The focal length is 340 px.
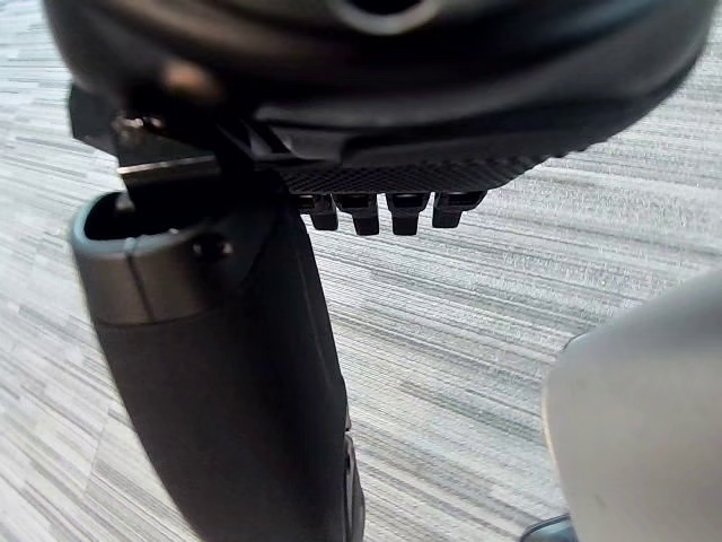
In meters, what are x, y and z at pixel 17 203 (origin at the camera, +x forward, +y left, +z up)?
(1.235, 1.301, 0.261)

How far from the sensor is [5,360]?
1084mm

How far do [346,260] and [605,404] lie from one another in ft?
1.912

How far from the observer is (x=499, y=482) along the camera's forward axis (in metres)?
0.515

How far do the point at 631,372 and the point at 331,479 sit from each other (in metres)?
0.112

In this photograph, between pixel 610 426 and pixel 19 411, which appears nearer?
pixel 610 426

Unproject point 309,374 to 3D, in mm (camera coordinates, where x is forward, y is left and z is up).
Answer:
(55, 10, -16)

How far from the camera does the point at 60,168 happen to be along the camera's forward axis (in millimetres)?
1162

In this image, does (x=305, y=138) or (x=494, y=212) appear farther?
(x=494, y=212)

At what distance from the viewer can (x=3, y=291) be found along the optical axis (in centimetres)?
116.0

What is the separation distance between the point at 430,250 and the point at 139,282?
1.971 feet

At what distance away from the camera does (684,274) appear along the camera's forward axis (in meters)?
0.517

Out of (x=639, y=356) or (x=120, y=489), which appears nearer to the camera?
(x=639, y=356)

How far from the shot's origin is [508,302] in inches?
22.13

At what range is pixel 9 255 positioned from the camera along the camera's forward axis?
1.192 m

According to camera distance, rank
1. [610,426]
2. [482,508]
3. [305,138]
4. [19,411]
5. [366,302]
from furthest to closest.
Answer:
[19,411], [366,302], [482,508], [610,426], [305,138]

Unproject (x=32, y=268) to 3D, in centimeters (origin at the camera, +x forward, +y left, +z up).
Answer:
(111.3, 111.7, 2.1)

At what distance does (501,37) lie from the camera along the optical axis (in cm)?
4.2

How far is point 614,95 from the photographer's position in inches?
1.98

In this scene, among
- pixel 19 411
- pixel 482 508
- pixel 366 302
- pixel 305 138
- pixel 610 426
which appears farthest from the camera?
pixel 19 411

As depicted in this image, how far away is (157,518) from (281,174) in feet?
3.253

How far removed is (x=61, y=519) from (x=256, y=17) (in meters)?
1.310

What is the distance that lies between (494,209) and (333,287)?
1.117 ft
